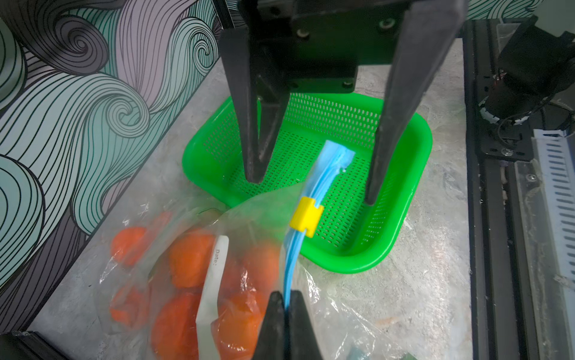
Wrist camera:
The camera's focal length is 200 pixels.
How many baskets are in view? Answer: Just one
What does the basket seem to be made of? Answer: It seems to be made of plastic.
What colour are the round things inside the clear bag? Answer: Orange
From the camera, how far is the yellow slider seen at (305, 216), in metres? Reply in plain English. Answer: Looks like 0.081 meters.
Ignore everything else; how wide is the yellow slider seen at (305, 216), in metres? Reply in plain English. Answer: Probably around 0.011 meters.
